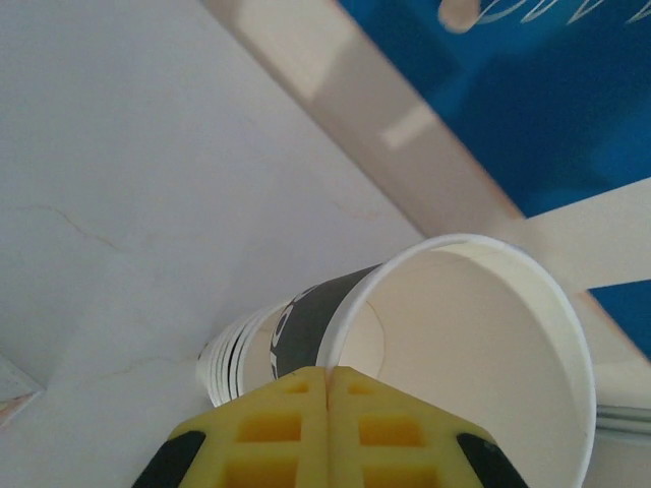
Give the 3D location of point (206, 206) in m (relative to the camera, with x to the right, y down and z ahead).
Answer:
(-0.122, -0.039, 0.418)

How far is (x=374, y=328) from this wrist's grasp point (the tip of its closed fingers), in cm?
9.8

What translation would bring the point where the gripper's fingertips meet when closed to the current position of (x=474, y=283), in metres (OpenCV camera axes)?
(0.052, -0.020, 0.047)

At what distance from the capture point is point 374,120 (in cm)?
48.7

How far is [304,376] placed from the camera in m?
0.08

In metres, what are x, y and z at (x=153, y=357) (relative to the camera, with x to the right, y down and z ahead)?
(-0.153, 0.102, 0.357)

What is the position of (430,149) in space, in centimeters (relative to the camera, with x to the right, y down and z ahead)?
(12.7, -11.2, 47.4)

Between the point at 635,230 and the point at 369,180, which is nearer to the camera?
the point at 635,230

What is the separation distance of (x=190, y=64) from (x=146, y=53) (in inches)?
1.81

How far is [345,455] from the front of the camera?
0.06m

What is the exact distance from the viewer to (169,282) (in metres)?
0.38

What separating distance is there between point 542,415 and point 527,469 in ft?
0.06

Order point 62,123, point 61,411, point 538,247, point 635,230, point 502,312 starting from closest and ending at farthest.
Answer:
point 502,312 < point 61,411 < point 62,123 < point 635,230 < point 538,247

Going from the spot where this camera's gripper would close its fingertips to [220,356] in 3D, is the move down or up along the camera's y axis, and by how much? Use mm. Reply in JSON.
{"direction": "down", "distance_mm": 44}

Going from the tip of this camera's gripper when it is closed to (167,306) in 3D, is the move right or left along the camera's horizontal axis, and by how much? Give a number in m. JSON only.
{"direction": "left", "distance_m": 0.148}

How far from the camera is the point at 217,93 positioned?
45.7 cm

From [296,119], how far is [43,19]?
0.27 m

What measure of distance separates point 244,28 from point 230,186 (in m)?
0.21

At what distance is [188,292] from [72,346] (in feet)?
0.34

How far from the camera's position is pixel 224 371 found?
0.826ft

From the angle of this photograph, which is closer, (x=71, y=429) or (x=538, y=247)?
(x=71, y=429)

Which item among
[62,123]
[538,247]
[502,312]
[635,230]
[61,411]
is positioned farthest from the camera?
[538,247]

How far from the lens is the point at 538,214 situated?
457 mm

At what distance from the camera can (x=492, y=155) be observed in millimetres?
436

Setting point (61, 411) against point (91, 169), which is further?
point (91, 169)

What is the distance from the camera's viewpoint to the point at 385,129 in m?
0.49

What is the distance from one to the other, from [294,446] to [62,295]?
0.35 m
